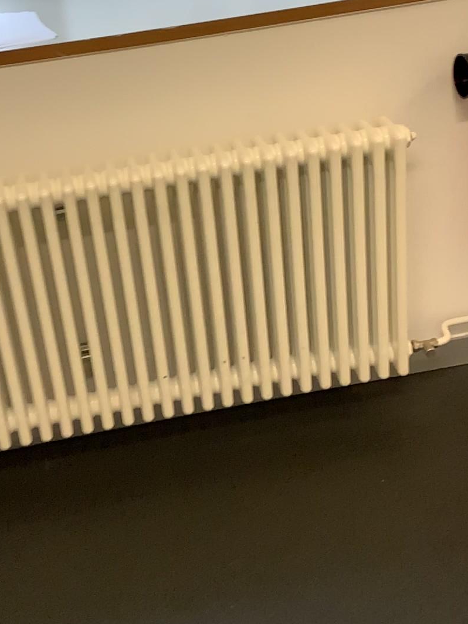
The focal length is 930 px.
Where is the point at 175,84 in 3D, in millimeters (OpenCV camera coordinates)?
(-122, -480, 1929)

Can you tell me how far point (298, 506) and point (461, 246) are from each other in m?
0.73

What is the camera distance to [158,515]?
205 cm

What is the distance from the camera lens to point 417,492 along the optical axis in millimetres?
2049

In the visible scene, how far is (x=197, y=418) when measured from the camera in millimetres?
2335

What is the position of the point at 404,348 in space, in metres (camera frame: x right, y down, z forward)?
(0.39, 0.08, 2.21)

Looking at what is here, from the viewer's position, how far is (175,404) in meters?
2.20

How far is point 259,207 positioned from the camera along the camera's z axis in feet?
6.42

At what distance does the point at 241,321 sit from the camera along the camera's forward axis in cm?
211

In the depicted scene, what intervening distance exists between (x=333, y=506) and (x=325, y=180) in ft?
2.24

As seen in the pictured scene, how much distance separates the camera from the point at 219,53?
191 centimetres

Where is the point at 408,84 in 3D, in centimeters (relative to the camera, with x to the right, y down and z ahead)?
(39, -50, 204)

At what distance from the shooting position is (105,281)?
198 centimetres

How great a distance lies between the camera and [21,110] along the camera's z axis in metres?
1.89

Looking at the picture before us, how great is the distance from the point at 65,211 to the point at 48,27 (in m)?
0.43
